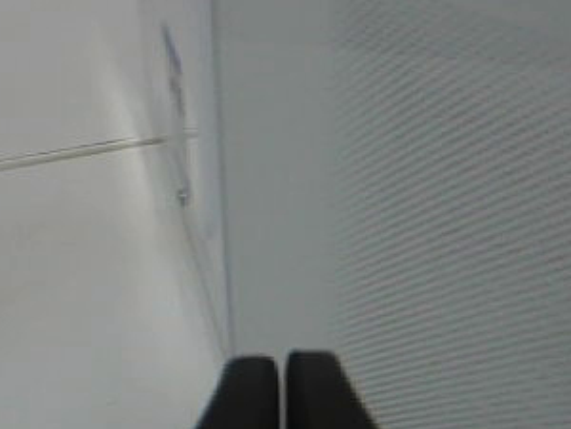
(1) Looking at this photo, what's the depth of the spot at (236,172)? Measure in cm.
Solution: 27.8 cm
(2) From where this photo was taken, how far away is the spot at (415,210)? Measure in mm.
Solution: 229 mm
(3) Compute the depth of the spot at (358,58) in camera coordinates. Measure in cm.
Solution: 22.1 cm
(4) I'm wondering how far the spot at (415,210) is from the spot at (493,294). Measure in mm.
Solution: 27 mm
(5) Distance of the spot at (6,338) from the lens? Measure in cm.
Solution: 42.3 cm
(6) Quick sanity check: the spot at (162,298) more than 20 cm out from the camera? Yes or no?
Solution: yes
